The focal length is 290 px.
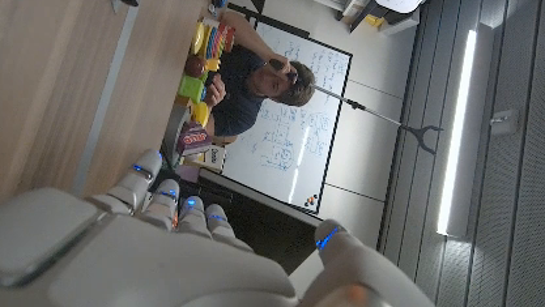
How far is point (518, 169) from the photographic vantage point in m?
1.450

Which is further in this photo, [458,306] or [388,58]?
[388,58]

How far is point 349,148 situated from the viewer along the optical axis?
7.818ft

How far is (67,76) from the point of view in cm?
19.1

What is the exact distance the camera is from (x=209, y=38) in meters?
0.762

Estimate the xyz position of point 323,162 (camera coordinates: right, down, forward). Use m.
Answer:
(0.358, 0.064, 2.085)

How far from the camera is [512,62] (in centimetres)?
165.5

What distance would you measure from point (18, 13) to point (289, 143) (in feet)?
6.368

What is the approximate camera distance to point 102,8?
0.698 feet

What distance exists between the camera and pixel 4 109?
0.473ft

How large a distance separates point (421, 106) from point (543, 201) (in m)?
1.178

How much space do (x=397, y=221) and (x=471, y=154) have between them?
67.5cm

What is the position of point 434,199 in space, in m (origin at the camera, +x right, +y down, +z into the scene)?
(1.028, 0.274, 1.896)

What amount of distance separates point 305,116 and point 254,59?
82.1 cm

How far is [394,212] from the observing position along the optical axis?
7.268 feet

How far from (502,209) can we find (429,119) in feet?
3.004

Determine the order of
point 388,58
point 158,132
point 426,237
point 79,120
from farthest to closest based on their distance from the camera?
point 388,58 → point 426,237 → point 158,132 → point 79,120

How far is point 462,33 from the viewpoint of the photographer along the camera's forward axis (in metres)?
2.111

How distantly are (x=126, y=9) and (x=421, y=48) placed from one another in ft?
9.175

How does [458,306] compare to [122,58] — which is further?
[458,306]

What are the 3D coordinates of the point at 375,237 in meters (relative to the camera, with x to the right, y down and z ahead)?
(0.800, 0.609, 2.286)

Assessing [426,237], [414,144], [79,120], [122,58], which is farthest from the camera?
[414,144]

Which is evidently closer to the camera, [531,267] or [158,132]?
[158,132]
